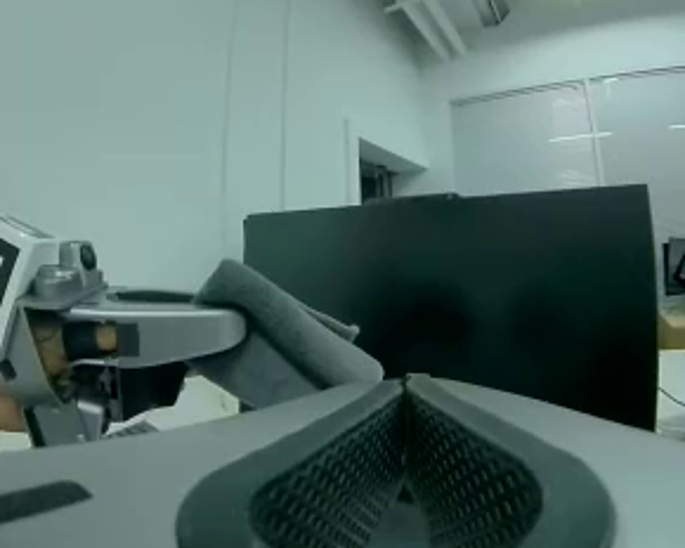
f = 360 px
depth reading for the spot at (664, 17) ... 1.64 m
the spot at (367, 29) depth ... 2.14 m
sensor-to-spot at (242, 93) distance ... 1.35 m
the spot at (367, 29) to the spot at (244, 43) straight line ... 1.26 m
